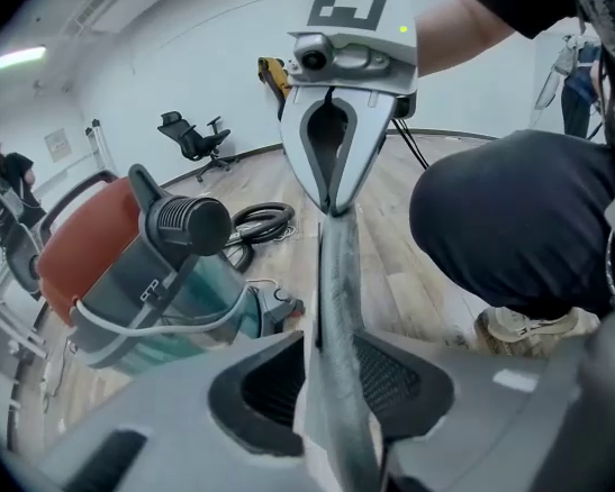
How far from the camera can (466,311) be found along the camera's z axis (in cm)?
35.3

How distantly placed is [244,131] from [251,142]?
0.583 feet

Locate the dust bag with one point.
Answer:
[334, 301]

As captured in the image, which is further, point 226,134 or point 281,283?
point 226,134

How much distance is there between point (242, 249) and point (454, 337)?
0.774m

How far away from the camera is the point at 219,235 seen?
0.148 meters

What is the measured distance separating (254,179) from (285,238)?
1.016 m

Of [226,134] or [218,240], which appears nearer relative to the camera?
[218,240]

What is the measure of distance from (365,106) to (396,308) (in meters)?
0.474

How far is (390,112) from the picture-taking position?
0.334 ft

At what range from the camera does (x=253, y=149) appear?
234.4cm

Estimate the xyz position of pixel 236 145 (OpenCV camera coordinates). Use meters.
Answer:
(-1.092, -1.512, 2.284)

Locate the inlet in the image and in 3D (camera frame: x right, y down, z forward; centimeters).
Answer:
[190,225], at (-9.3, -1.6, 12.3)

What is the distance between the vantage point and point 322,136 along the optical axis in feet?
0.508

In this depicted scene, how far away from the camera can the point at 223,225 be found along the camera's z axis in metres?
0.151

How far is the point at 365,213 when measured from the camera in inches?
29.45

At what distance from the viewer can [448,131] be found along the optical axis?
6.224 feet

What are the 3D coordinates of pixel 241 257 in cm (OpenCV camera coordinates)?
(-25.6, 4.5, 63.9)

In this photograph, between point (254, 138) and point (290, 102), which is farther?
point (254, 138)
